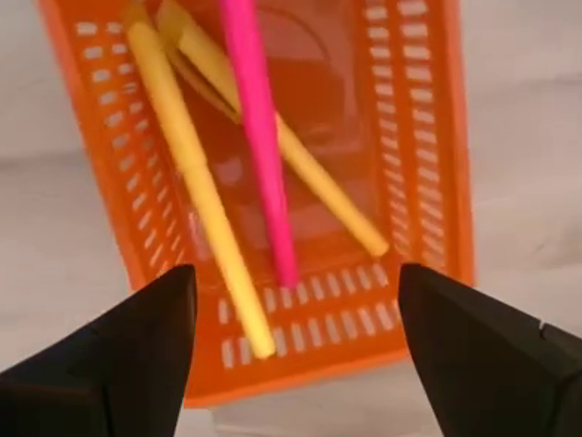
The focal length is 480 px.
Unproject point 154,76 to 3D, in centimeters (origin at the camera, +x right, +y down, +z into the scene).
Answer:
(-4.8, -5.0, 16.3)

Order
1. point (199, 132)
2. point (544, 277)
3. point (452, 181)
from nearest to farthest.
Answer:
point (452, 181) → point (199, 132) → point (544, 277)

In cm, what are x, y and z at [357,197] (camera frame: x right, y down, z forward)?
(2.9, -0.9, 21.8)

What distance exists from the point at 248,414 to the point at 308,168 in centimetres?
13.8

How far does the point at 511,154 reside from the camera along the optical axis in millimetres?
224

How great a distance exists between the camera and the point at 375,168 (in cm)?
21.4

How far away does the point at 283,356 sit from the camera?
0.622 feet

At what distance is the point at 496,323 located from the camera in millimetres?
77

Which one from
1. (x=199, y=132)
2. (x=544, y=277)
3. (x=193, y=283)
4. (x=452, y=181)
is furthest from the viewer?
(x=544, y=277)

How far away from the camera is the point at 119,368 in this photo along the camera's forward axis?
61 mm

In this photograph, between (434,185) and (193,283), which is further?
(434,185)

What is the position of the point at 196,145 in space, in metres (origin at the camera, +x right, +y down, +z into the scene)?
(-0.036, -0.027, 0.176)

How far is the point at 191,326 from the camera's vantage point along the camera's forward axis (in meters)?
0.098

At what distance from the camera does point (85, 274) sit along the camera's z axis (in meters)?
0.211

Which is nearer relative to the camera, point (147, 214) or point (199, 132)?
point (147, 214)

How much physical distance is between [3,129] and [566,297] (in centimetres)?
28.0

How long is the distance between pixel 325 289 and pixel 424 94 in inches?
3.78

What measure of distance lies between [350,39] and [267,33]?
0.034m

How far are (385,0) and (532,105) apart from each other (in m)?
0.092

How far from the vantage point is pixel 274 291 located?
0.220 metres

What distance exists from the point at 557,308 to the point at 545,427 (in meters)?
0.225

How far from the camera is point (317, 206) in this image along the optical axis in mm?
217

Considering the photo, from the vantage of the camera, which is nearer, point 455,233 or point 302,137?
point 455,233
